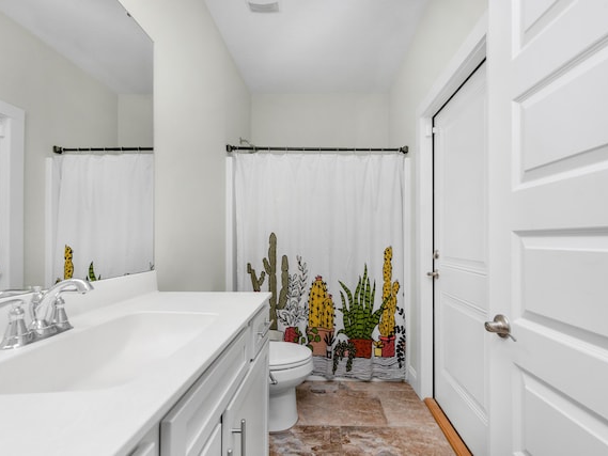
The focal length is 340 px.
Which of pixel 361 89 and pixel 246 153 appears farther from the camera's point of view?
pixel 361 89

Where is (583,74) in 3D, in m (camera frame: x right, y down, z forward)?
(0.56, -0.31, 0.67)

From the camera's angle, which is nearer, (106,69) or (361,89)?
(106,69)

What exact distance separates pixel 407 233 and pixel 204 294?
61.1 inches

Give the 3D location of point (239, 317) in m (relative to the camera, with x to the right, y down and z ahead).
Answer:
(-0.20, 0.28, 1.06)

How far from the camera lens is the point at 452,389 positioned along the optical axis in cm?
184

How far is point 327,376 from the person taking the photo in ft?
8.06

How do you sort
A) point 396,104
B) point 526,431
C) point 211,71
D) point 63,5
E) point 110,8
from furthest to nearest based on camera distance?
1. point 396,104
2. point 211,71
3. point 110,8
4. point 63,5
5. point 526,431

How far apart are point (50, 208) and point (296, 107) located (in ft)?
8.84

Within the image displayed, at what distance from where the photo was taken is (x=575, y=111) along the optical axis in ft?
2.28

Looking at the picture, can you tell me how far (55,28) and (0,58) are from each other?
0.77ft

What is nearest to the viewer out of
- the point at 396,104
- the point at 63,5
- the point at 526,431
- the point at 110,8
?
the point at 526,431

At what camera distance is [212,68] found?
7.39 ft

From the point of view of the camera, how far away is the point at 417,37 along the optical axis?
2.28 metres

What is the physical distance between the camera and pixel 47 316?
873 millimetres

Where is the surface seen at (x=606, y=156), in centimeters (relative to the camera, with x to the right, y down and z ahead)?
(57, -14, 63)

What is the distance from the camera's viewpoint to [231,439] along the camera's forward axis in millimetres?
920

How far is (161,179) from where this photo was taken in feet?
5.24

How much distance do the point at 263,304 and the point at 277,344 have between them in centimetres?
86

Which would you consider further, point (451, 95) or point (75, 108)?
point (451, 95)

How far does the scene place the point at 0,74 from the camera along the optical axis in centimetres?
86

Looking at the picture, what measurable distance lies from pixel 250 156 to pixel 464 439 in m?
2.12

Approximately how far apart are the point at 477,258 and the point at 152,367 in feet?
4.71
